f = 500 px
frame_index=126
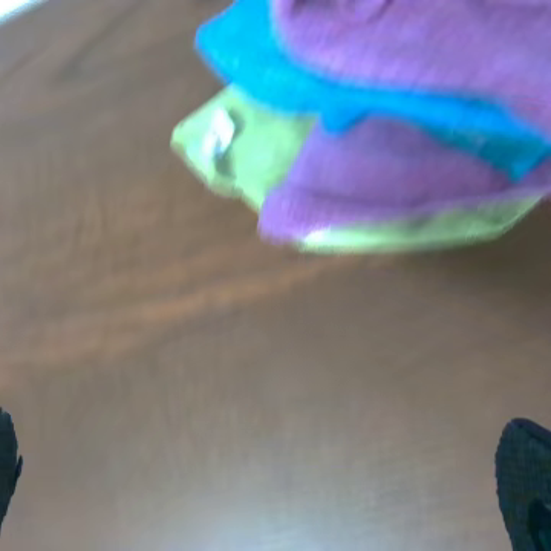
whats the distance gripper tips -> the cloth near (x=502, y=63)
About 9.7 inches.
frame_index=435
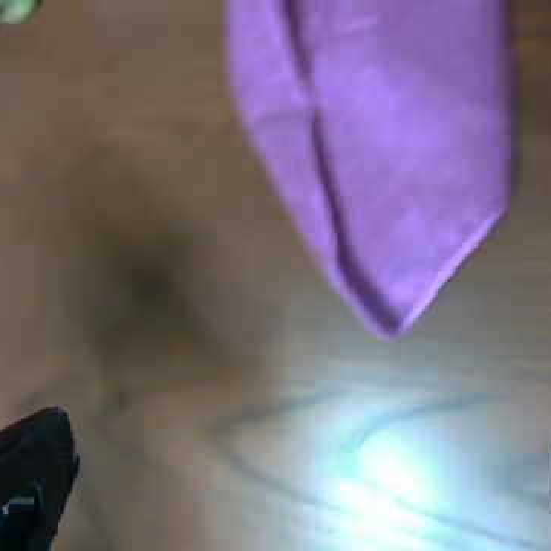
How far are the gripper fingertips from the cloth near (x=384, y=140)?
About 9.1 inches.
